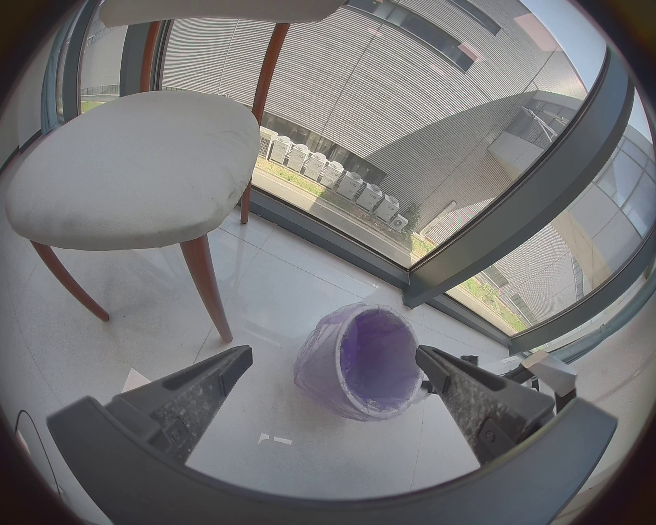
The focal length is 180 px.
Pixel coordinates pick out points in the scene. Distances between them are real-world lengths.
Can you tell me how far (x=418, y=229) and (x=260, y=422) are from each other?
0.813 m

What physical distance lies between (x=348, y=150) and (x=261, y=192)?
1.264ft

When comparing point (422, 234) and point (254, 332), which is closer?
point (254, 332)

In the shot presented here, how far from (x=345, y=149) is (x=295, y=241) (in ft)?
1.239

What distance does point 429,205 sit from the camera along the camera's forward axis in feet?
1.862

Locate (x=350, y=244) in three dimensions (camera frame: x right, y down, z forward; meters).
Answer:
(0.095, -0.080, 0.744)

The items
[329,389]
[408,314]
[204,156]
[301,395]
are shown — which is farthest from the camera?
[408,314]

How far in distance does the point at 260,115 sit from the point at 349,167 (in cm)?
32.2

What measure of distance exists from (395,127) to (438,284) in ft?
1.822

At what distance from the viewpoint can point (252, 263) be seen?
0.563 m

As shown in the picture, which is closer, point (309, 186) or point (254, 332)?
point (254, 332)

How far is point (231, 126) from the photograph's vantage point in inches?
6.11

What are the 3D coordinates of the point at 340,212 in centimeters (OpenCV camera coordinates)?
(5.0, -20.3, 68.9)

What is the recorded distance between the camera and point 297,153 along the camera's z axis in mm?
552

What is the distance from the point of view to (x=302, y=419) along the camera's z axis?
1.241 feet

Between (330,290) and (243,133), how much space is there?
21.56 inches

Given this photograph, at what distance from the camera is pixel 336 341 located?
0.299 metres

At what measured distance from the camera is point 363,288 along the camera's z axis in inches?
28.08

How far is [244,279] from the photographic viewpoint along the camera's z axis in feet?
1.716

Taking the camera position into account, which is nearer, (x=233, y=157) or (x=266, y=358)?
(x=233, y=157)

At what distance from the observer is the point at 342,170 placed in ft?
1.854

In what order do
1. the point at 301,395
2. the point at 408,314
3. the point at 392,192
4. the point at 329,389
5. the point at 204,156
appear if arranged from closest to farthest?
the point at 204,156 → the point at 329,389 → the point at 301,395 → the point at 392,192 → the point at 408,314

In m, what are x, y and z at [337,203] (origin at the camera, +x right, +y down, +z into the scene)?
(0.038, -0.230, 0.664)
